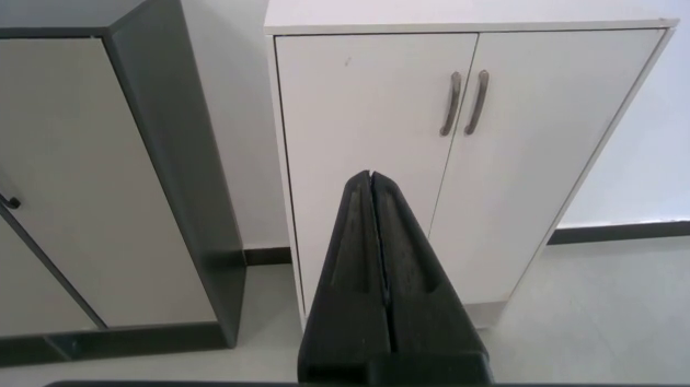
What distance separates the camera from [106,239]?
58.0 cm

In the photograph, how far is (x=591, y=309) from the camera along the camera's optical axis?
967 mm

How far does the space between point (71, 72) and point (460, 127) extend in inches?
18.80

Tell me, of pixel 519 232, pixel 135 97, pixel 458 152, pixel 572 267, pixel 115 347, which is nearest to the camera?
pixel 135 97

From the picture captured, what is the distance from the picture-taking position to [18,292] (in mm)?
650

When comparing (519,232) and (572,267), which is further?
(572,267)

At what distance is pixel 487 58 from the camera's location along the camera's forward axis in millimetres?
444

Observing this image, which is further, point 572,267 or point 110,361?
point 572,267

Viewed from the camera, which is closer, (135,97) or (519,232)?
(135,97)

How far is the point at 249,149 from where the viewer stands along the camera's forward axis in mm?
800

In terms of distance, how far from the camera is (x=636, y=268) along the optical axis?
1.05 meters

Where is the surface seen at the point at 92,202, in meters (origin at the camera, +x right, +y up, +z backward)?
(-0.371, -0.014, -0.528)

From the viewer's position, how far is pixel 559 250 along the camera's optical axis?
3.538 ft

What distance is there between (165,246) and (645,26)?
0.73 m

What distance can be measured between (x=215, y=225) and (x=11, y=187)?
32.5 cm

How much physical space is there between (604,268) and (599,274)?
1.30 inches

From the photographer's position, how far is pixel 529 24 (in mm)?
423

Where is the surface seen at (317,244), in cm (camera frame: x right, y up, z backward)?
(-5.0, -8.9, -63.7)

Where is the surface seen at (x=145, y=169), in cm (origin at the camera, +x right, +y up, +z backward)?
(-27.5, 3.2, -49.6)

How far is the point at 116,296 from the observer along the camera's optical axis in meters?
0.68

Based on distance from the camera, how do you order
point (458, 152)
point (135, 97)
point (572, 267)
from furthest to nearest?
point (572, 267) → point (458, 152) → point (135, 97)

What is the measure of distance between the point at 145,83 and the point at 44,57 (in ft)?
0.32

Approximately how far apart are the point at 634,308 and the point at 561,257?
20.8 cm
